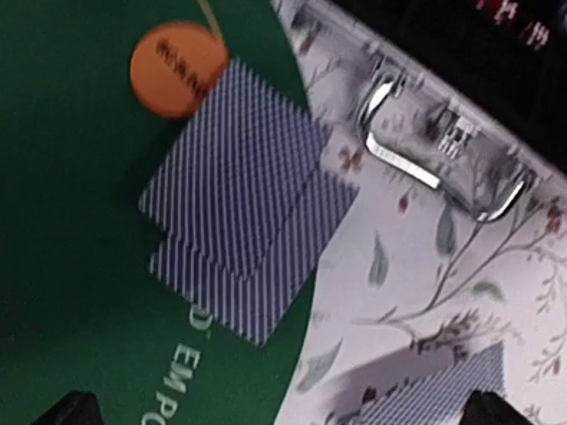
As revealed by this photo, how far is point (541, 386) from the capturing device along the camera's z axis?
25.8cm

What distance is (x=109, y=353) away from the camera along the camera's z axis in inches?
7.67

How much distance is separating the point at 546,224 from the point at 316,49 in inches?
7.02

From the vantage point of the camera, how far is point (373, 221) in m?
0.243

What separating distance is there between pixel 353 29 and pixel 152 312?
0.527ft

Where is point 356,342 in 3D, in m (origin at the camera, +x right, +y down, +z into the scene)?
(0.035, 0.063, 0.230)

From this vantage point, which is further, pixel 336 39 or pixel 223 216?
pixel 336 39

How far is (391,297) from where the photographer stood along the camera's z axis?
0.239 metres

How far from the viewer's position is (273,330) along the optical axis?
21.7 centimetres

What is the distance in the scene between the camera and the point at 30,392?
182mm

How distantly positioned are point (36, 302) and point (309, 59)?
0.179 m

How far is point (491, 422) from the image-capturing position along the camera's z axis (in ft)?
0.270

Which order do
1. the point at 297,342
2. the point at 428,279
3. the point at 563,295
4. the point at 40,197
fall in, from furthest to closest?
the point at 563,295 → the point at 428,279 → the point at 297,342 → the point at 40,197

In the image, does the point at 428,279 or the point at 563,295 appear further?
the point at 563,295

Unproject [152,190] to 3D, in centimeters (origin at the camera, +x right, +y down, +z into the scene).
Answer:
(-5.4, -0.9, 19.8)

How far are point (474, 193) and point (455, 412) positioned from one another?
0.402 ft

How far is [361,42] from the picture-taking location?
22.8 centimetres

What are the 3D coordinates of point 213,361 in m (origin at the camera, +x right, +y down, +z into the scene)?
(-0.031, 0.065, 0.207)

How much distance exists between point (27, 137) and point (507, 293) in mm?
265

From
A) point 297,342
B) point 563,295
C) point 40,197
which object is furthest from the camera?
point 563,295

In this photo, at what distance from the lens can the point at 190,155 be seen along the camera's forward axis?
0.209m

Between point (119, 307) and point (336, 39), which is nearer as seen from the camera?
point (119, 307)
